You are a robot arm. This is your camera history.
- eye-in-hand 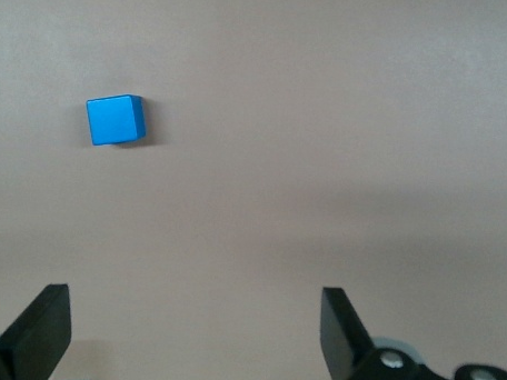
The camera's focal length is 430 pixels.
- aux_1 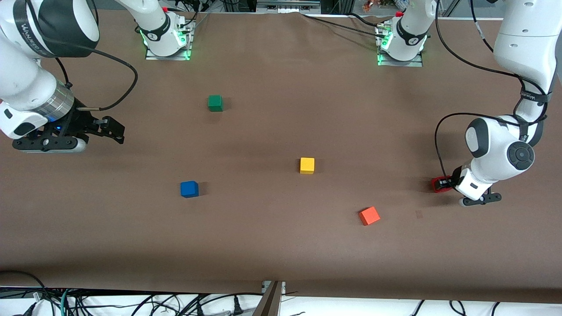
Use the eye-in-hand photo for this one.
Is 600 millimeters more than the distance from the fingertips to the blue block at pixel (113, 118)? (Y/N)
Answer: Y
